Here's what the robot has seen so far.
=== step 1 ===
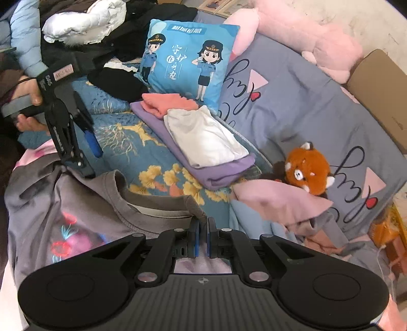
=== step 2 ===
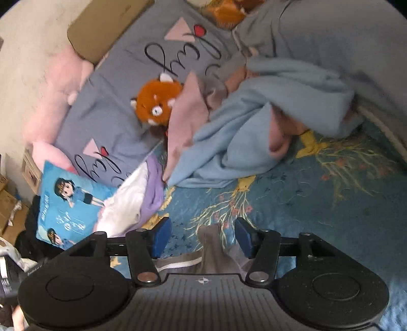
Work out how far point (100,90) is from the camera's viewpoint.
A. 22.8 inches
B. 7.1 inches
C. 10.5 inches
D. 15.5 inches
A.
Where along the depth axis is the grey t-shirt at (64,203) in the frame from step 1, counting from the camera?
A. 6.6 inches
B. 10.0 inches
B.
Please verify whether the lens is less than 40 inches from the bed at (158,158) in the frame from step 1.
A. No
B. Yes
B.
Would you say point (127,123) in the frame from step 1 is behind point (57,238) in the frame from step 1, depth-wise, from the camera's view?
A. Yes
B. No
A.
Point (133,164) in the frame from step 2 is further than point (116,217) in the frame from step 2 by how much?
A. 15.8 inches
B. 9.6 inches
B.
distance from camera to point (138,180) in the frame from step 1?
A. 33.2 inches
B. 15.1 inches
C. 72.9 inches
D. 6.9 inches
B.
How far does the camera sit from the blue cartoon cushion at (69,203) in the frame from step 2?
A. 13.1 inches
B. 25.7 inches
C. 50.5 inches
B.
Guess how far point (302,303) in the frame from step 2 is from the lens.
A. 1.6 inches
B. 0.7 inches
A.
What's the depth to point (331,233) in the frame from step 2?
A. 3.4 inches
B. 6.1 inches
B.
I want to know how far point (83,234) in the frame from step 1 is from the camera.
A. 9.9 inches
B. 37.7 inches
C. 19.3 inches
A.
